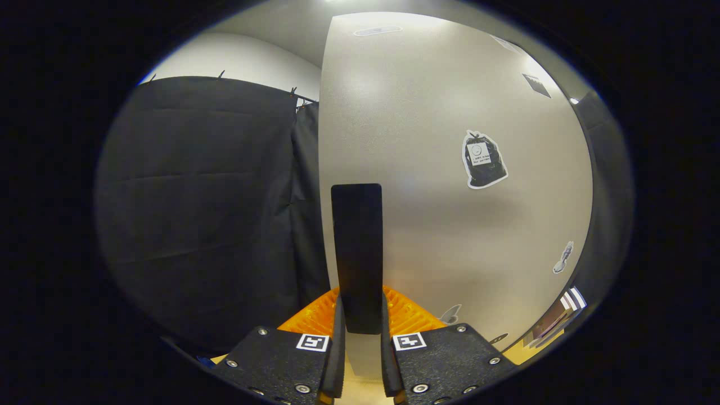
depth at the black rubbish bag near (484, 159)	12.3cm
depth at the pale grey matte cabinet door near (450, 169)	13.1cm
depth at point (454, 260)	13.5cm
depth at point (268, 202)	97.7cm
depth at point (388, 338)	6.9cm
depth at point (478, 286)	13.1cm
